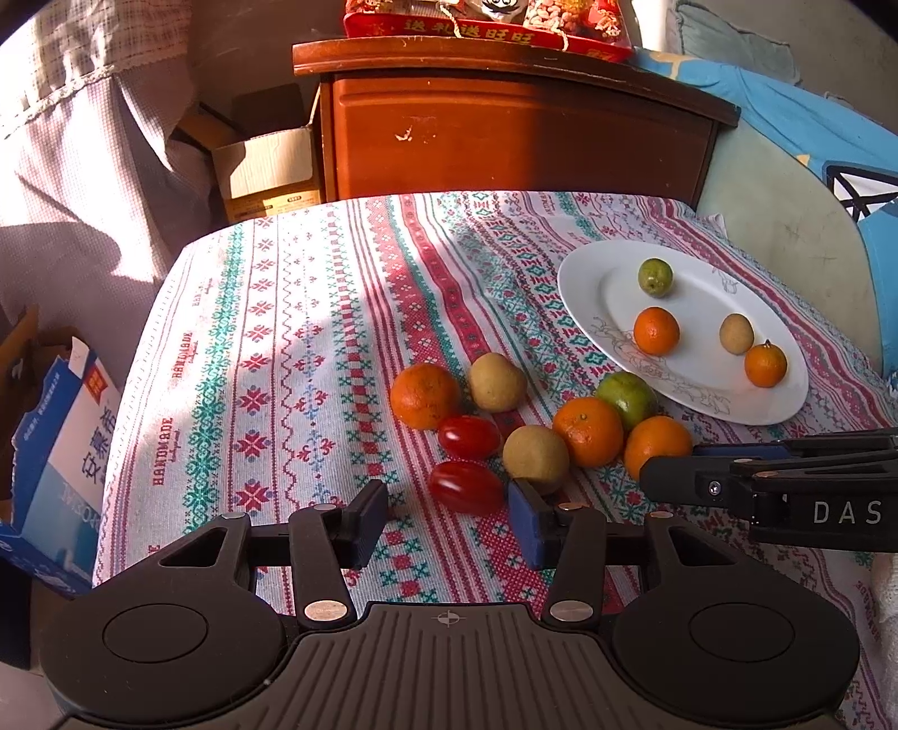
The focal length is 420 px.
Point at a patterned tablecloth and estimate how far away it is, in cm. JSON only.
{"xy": [269, 348], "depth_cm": 22.8}
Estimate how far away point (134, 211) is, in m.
0.326
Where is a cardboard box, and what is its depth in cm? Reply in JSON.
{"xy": [269, 168], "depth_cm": 41.8}
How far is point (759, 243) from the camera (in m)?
0.373
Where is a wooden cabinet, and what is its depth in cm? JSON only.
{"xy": [505, 134], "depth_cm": 34.7}
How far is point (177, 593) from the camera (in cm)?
5.6
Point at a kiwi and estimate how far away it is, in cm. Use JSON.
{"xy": [535, 458], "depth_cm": 16.4}
